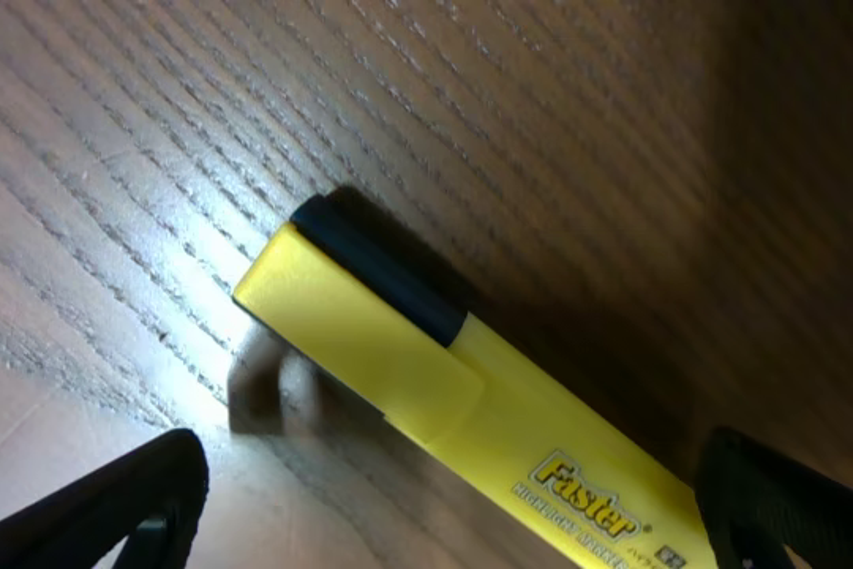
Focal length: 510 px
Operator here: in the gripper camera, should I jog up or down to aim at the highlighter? up
